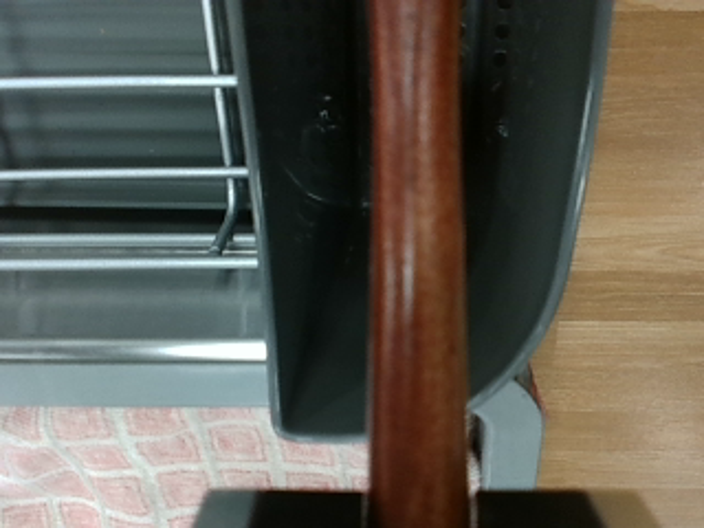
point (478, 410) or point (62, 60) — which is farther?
point (62, 60)

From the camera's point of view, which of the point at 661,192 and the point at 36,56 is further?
the point at 661,192

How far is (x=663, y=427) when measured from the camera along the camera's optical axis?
0.34 m

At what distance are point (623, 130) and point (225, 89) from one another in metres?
0.15

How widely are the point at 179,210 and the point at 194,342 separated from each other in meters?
0.08

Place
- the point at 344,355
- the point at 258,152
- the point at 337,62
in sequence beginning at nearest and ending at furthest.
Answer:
the point at 258,152 < the point at 344,355 < the point at 337,62

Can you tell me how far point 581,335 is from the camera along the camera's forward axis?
312mm

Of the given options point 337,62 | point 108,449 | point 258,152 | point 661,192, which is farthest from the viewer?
point 661,192

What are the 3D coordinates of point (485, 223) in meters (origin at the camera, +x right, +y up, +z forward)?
(0.031, 0.010, 0.171)

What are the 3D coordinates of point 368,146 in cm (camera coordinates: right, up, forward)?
(0.2, 3.8, 21.7)

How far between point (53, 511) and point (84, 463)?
40 millimetres

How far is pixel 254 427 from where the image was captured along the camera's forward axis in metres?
0.21

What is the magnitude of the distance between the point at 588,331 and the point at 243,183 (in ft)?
0.57

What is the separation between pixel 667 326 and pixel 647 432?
0.07 metres

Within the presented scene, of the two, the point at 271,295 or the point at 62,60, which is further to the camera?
the point at 62,60

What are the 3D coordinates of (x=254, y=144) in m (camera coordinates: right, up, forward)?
(-0.018, 0.019, 0.109)

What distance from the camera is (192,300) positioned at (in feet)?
0.63

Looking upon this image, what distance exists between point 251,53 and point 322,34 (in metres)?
0.06

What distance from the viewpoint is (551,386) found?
12.89 inches

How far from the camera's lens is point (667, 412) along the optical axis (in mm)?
333

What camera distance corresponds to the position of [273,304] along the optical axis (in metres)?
0.13

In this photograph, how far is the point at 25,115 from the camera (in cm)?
23.5

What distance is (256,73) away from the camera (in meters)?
0.11
